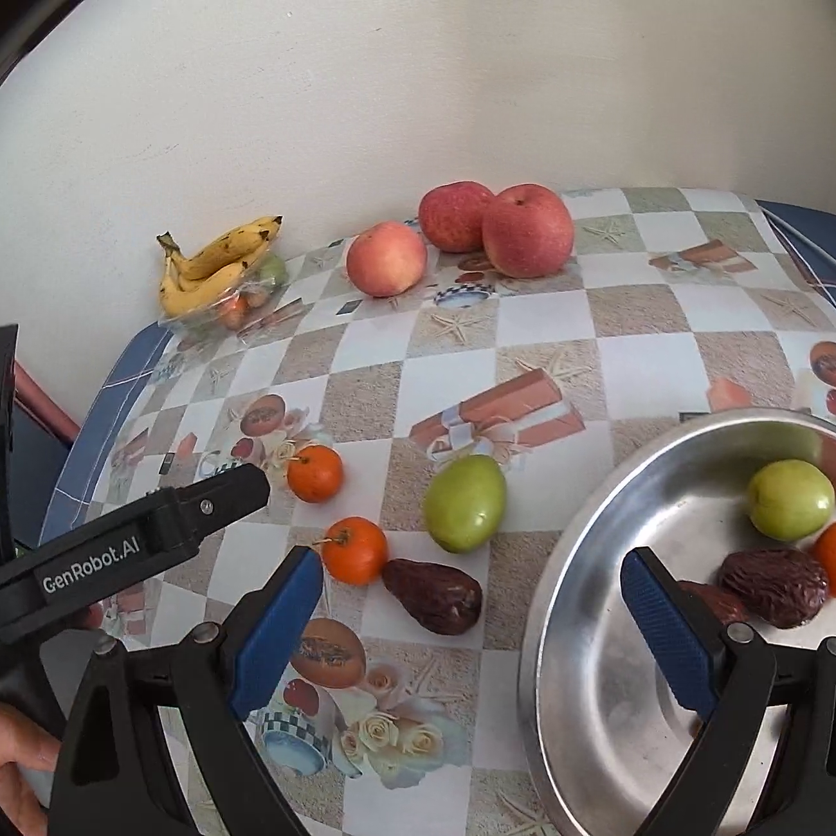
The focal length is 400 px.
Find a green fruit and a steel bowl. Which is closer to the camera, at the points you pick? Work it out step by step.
Green fruit: pixel (465, 498), depth ≈ 17.4 cm
Steel bowl: pixel (608, 736), depth ≈ 12.8 cm
Depths: 12.8 < 17.4
Answer: steel bowl
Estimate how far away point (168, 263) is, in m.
0.378
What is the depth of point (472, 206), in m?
0.300
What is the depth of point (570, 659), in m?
0.143
